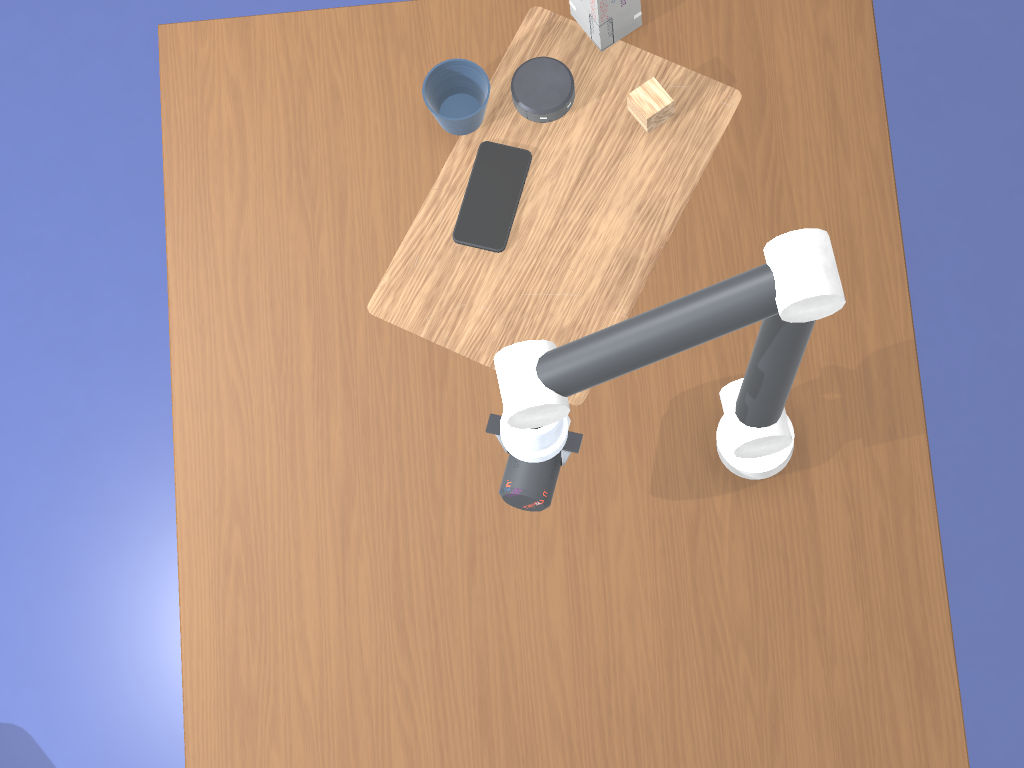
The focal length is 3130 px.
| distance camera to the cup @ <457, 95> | 4.21m |
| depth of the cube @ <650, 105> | 4.14m |
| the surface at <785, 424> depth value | 3.89m |
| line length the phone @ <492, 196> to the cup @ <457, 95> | 0.16m |
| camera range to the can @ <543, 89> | 4.17m |
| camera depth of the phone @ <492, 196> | 4.15m |
